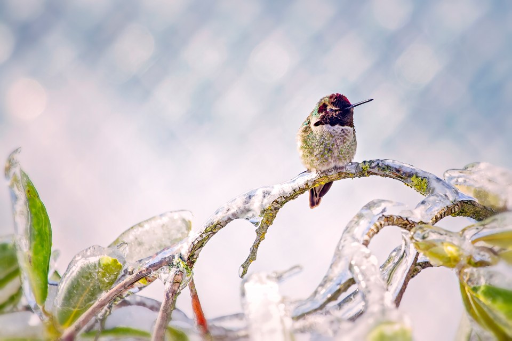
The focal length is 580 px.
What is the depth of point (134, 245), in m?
0.211
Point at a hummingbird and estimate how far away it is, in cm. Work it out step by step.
Location: (328, 139)
Endpoints: (311, 207), (340, 93)
Apparent span = sqrt((340 - 311)^2 + (207 - 93)^2) = 118 px
True span: about 8.2 cm
Distance from the camera = focal length * true span / apparent span = 580 * 8.2 / 118 = 40.3 cm
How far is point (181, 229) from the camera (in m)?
0.214
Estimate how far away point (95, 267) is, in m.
0.200
